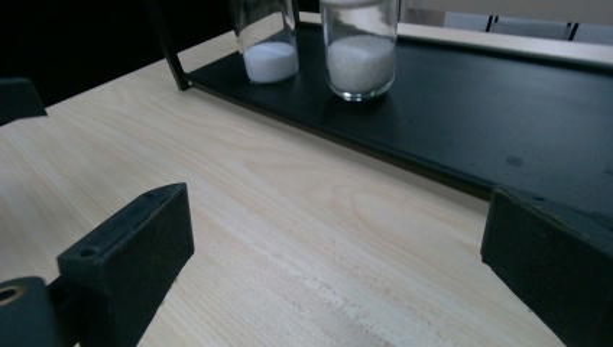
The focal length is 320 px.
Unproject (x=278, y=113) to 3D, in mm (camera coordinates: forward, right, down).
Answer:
(273, -24, -52)

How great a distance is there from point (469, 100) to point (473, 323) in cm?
18.4

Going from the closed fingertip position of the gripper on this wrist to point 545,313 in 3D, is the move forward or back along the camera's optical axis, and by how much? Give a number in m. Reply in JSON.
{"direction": "back", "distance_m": 0.041}

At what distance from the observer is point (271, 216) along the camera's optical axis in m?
0.201

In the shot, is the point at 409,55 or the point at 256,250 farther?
the point at 409,55

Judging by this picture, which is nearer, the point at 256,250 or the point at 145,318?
the point at 145,318

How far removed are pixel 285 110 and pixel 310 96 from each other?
0.038 metres

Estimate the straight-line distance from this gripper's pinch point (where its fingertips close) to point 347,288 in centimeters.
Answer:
7.1

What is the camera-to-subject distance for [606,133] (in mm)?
208

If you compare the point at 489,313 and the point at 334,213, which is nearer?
the point at 489,313

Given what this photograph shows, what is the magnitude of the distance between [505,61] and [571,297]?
0.304 m

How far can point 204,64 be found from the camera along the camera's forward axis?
412 mm

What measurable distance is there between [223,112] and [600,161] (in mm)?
292

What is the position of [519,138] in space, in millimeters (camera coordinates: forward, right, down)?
(215, 148, -24)

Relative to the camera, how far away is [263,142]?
0.264m

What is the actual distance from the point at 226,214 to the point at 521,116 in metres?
0.226

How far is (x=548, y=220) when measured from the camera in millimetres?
68

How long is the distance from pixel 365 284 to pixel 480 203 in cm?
9.1

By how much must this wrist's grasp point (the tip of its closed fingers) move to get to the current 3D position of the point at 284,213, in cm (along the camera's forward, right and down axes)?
(8.9, -2.3, 1.9)

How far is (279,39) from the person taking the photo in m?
0.296

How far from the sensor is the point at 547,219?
0.069 meters

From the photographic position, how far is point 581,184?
7.03 inches

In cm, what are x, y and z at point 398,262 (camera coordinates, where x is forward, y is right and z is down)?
(16.6, 4.9, 4.7)

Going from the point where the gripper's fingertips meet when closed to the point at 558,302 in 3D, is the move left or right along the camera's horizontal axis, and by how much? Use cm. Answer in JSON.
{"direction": "right", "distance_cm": 4.6}

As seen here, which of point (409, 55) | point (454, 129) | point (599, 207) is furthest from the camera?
point (409, 55)

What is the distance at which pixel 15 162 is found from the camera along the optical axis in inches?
11.02

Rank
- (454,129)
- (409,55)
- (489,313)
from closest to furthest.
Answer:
(489,313) → (454,129) → (409,55)
